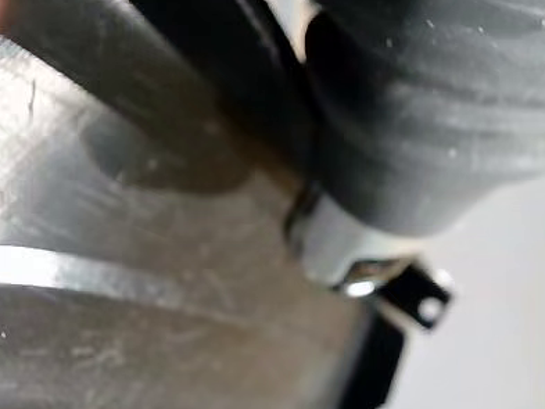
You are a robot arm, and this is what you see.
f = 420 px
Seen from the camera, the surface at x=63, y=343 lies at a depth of 96mm.
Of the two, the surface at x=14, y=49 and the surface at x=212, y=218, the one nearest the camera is the surface at x=14, y=49.
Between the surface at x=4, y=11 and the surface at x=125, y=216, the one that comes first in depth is the surface at x=4, y=11.
